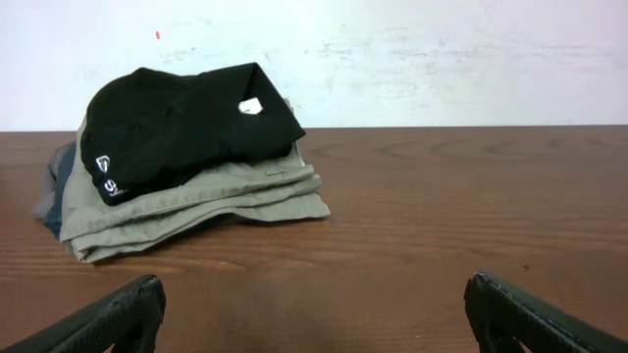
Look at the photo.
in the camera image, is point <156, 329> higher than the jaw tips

no

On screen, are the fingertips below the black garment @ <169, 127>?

yes

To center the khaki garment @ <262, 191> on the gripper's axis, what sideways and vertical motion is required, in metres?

left by 0.060 m, down by 0.099 m

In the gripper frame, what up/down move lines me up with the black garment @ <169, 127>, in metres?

down by 0.028 m

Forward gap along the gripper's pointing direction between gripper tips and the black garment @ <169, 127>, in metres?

0.250 m

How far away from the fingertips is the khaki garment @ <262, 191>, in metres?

0.268 m

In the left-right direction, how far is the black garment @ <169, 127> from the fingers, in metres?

left by 0.154 m

